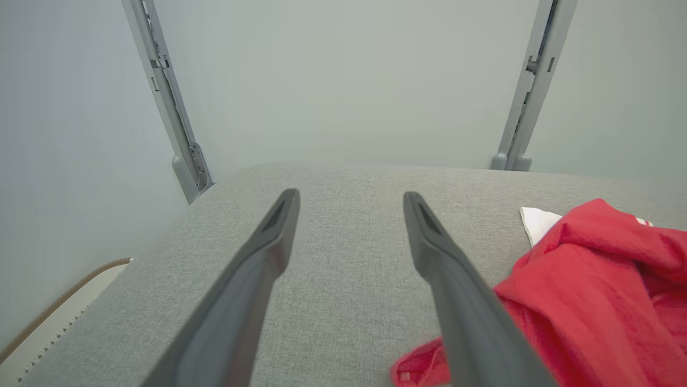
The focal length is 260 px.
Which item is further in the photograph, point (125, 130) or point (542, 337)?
point (125, 130)

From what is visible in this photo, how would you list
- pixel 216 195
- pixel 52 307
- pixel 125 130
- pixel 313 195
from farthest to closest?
pixel 125 130, pixel 52 307, pixel 216 195, pixel 313 195

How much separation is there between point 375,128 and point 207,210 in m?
0.536

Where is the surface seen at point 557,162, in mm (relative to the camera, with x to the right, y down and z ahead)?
(622, -67, 743)

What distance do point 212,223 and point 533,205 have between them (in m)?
0.406

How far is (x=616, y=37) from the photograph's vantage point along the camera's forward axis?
1.860ft

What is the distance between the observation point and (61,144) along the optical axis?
1.501ft

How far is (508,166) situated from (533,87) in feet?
0.741

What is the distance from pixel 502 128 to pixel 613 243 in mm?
607

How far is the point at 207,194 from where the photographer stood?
1.336 feet

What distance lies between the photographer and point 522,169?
768mm

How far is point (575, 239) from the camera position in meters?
0.205

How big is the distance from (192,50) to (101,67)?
0.833ft

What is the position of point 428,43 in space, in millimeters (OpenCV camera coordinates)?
(209, -348, 636)

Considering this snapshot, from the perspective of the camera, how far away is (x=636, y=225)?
0.201 meters

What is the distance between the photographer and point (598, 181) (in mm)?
386

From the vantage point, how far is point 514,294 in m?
0.174

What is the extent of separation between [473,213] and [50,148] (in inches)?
27.41

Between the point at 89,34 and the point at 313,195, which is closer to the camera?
the point at 313,195

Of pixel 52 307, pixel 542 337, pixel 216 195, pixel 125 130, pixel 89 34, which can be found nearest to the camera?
pixel 542 337

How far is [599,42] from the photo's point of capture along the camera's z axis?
0.579 m

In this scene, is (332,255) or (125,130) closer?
(332,255)

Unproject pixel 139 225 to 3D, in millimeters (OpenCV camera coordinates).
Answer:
(-509, 99, 643)
